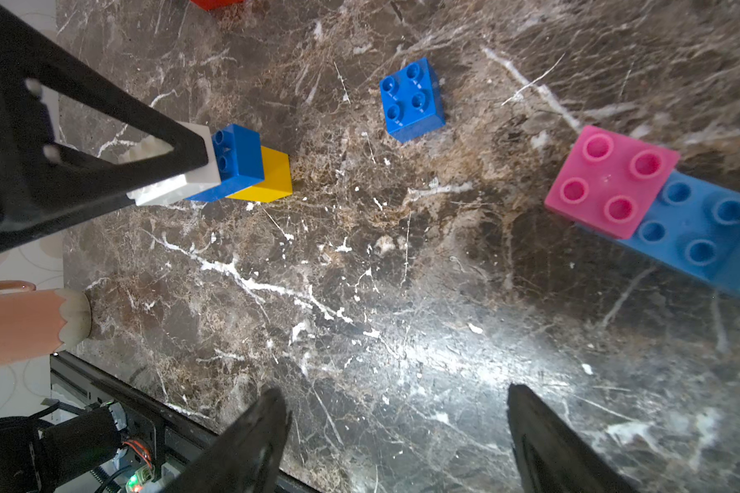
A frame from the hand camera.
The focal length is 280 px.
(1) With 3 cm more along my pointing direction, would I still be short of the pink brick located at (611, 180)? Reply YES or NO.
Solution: YES
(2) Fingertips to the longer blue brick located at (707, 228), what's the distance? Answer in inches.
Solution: approx 5.2 in
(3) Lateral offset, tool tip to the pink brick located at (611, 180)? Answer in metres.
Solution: I'd say 0.080 m right.
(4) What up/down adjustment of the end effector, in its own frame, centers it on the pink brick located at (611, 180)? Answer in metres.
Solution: Shift 0.061 m up.
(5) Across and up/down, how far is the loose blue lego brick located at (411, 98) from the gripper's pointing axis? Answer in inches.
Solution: Move 0.3 in right and 3.4 in up.
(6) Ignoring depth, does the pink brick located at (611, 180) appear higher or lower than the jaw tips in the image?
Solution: The pink brick located at (611, 180) is higher in the image.
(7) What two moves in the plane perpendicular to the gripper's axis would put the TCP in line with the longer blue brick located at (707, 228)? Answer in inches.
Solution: Go 4.7 in right and 1.8 in up.
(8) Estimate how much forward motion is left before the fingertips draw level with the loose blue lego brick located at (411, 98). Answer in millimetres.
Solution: Approx. 112 mm.
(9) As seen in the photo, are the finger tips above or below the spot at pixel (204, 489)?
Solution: In the photo, the finger tips are above the spot at pixel (204, 489).
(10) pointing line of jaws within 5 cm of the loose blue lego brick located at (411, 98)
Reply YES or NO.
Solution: NO
